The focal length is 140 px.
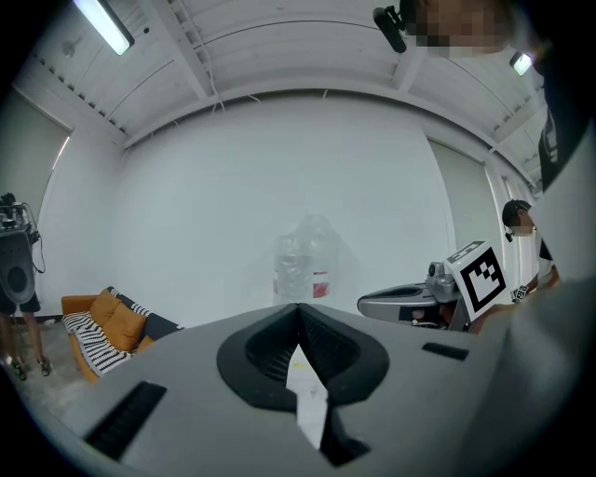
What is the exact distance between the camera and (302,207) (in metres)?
0.826

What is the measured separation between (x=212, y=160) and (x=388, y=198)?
134.3 cm

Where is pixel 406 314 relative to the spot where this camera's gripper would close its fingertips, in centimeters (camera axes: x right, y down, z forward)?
(12.4, 4.1, 2.1)

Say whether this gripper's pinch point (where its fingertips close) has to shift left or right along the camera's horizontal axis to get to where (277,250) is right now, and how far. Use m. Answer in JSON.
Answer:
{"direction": "left", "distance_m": 0.093}

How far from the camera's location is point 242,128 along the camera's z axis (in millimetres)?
997

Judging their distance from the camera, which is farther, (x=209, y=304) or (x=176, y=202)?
(x=176, y=202)

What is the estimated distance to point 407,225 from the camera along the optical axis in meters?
0.757

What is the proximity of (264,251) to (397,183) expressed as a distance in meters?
0.981

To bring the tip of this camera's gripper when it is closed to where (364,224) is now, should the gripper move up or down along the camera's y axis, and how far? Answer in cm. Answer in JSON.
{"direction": "up", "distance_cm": 12.5}

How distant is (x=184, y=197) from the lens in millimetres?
920

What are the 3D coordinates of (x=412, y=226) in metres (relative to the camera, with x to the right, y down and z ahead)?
(0.739, -0.060, 0.753)

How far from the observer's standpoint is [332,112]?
96.0 cm

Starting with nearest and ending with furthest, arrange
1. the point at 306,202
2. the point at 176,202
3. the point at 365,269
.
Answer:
the point at 365,269, the point at 306,202, the point at 176,202

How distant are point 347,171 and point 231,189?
0.796m

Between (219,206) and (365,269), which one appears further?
(219,206)

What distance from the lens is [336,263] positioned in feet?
2.478

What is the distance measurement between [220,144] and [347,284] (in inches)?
56.50

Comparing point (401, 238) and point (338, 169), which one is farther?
point (338, 169)

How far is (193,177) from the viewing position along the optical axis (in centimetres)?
94.7

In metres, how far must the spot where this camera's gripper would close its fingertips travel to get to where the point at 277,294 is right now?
0.473

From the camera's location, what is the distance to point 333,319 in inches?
3.17

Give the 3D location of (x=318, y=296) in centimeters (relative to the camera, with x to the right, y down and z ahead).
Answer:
(7.8, 23.1, 50.4)

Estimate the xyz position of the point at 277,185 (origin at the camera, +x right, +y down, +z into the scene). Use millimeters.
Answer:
(-131, -324, 864)

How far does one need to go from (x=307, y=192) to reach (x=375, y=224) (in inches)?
18.09

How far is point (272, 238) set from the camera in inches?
31.80

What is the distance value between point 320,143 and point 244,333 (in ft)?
3.710

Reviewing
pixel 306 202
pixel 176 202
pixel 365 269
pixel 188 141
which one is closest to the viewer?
pixel 365 269
